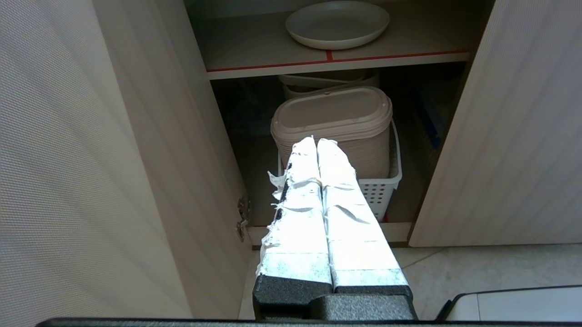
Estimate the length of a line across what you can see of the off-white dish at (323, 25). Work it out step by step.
True size ≈ 19.8 cm
Endpoints: (286, 28), (388, 22)
Apparent size = √((388 − 286)² + (28 − 22)²) = 102 px
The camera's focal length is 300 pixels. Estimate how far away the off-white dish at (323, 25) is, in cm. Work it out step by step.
Depth = focal length × true size ÷ apparent size = 300 × 19.8 ÷ 102 = 58.2 cm
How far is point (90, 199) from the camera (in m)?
0.268
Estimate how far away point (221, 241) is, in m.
0.568
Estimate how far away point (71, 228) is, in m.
0.249
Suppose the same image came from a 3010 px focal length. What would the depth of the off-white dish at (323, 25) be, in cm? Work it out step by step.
Depth = focal length × true size ÷ apparent size = 3010 × 19.8 ÷ 102 = 584.3 cm
